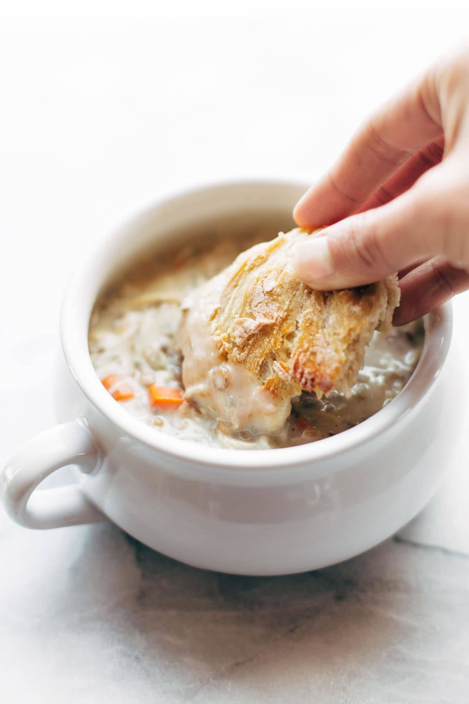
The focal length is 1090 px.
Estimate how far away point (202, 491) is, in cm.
32.4
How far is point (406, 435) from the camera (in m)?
0.330
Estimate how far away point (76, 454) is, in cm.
33.6
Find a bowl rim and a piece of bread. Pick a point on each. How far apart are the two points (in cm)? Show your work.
Bowl rim: at (221, 454), depth ≈ 31.6 cm
Piece of bread: at (286, 322), depth ≈ 33.7 cm
Offset in the image plane ≈ 4.4 cm
Depth offset = 33.7 - 31.6 = 2.1 cm
Distance = √(offset in the image plane² + depth offset²) = √(4.4² + 2.1²) = 4.9 cm
